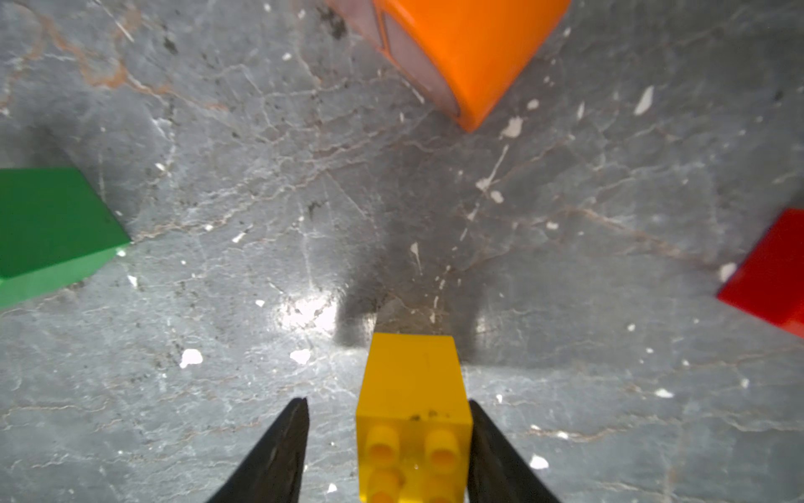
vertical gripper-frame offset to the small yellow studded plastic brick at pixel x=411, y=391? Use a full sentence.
In the eye-in-hand camera, the up/down gap between the gripper's aim and the small yellow studded plastic brick at pixel x=411, y=391 is 14 mm up.
